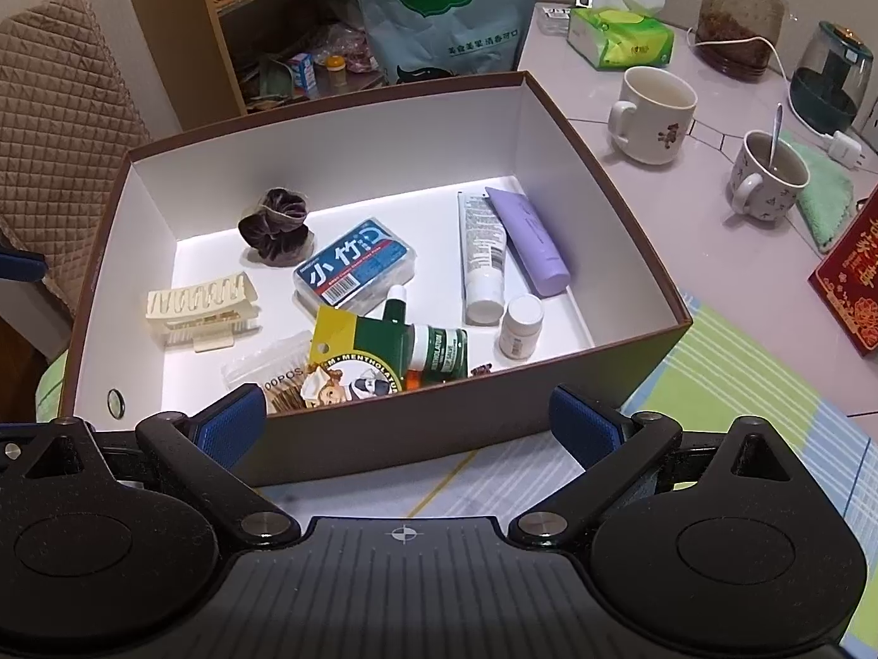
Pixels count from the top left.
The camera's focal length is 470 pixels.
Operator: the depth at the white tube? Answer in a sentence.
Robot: I'd say 37.7 cm.
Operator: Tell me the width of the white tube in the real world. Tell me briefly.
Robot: Around 3.3 cm across.
